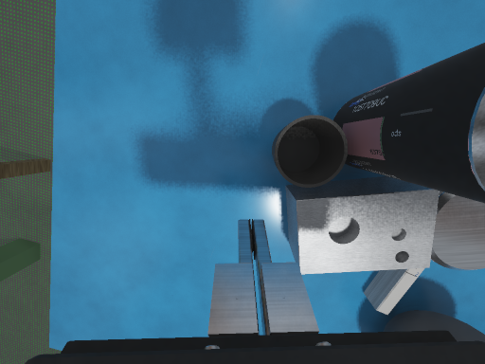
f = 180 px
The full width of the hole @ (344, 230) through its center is 0.023 m.
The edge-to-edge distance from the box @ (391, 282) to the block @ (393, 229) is 0.015 m.
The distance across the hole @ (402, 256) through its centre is 0.010 m.
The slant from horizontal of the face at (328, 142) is 86 deg.
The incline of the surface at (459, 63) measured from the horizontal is 89 deg.
